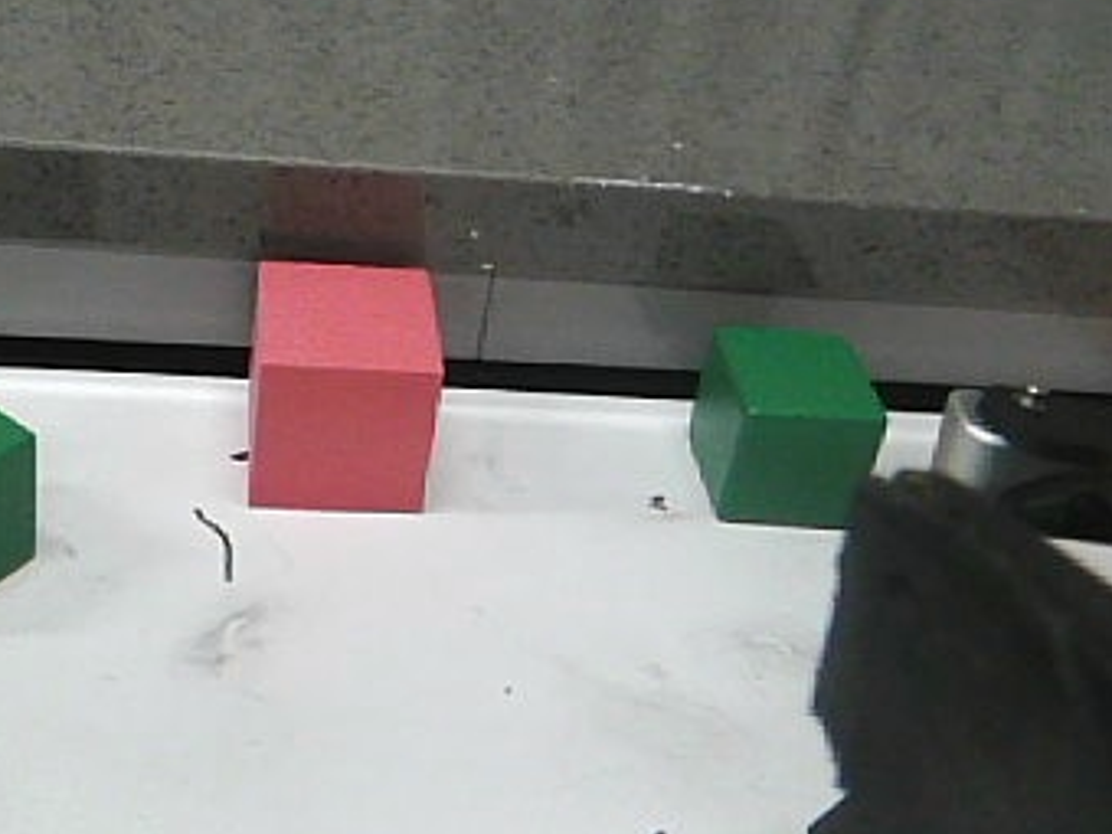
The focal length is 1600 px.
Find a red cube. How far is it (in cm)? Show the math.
Pixel: (341, 335)
Edge pixels: (339, 507), (352, 265)
Size in pixels = √((352 - 339)² + (507 - 265)²) = 242 px
Actual size ≈ 8.1 cm
Distance from the camera = focal length · actual size / size in pixels = 1600 · 8.1 / 242 = 53.6 cm
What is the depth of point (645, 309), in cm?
58.5
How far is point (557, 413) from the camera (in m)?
0.593
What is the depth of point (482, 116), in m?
0.590
